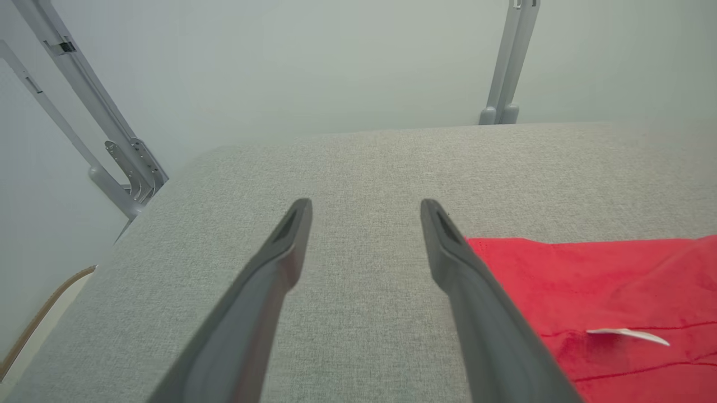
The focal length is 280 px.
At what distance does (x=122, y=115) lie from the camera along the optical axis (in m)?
0.637

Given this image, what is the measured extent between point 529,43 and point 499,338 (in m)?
0.670

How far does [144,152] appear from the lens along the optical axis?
2.275 ft

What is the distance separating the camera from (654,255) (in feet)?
0.660

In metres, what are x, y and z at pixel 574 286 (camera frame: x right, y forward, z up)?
(0.150, 0.191, -0.066)

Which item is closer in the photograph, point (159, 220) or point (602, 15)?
point (159, 220)

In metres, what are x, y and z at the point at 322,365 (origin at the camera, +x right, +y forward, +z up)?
(-0.025, 0.179, -0.113)

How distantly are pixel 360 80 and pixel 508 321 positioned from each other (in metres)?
0.606

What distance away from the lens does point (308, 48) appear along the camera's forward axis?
1.811 ft

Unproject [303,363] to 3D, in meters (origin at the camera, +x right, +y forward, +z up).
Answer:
(-0.038, 0.180, -0.113)

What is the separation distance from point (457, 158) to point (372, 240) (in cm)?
15.3

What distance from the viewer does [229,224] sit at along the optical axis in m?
0.277

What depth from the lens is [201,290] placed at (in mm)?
225

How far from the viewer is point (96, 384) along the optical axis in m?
0.181

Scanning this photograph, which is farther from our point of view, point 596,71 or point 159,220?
point 596,71

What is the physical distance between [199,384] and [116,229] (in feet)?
2.634

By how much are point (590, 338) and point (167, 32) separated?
2.441 feet

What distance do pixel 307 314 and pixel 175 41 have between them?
60.9 cm

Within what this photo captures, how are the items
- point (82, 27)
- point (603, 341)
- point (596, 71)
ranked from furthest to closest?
1. point (596, 71)
2. point (82, 27)
3. point (603, 341)

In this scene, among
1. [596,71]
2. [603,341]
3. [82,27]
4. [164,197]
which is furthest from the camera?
[596,71]

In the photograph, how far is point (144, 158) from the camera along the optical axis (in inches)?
27.89

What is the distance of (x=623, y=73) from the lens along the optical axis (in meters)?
0.604

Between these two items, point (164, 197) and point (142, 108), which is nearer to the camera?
point (164, 197)
